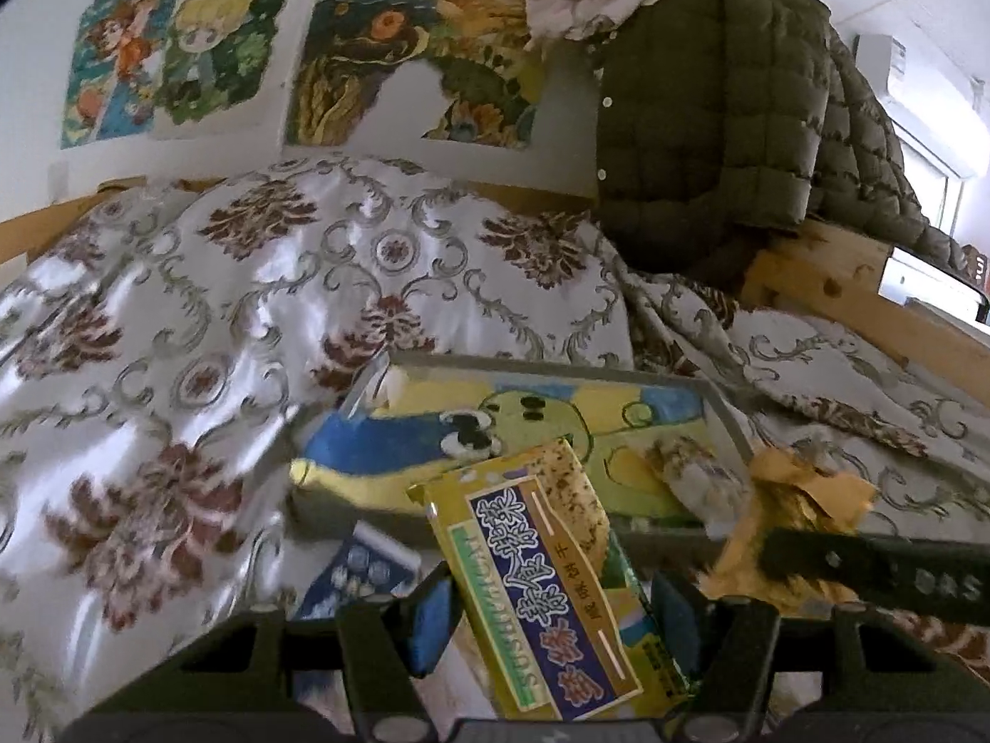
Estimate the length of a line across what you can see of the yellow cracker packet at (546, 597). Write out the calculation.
True size ≈ 4.5 cm
Opposite edges: (473, 631), (627, 561)
Size in the image = √((627 − 473)² + (631 − 561)²) = 169 px
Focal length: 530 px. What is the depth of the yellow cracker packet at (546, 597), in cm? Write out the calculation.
Depth = focal length × true size ÷ size in the image = 530 × 4.5 ÷ 169 = 14.1 cm
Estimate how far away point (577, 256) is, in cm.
76.5
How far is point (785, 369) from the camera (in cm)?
57.9
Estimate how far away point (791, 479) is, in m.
0.221
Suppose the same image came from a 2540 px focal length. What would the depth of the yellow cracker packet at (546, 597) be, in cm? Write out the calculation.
Depth = focal length × true size ÷ size in the image = 2540 × 4.5 ÷ 169 = 67.6 cm
